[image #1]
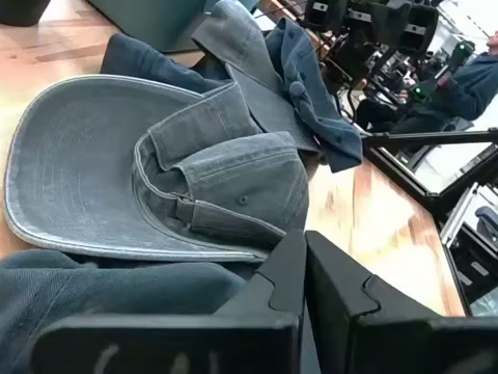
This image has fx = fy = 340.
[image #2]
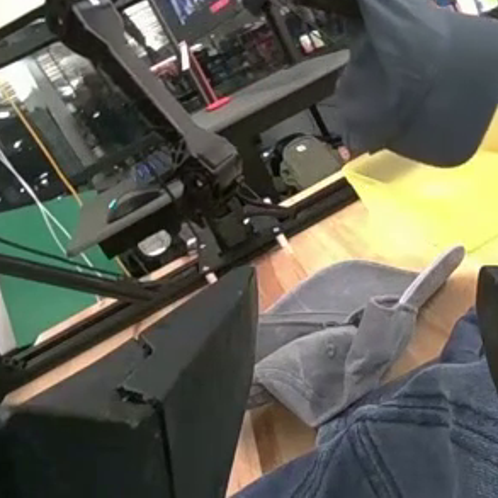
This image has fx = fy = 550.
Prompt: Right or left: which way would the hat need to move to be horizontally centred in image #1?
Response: right

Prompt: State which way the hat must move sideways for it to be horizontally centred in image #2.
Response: left

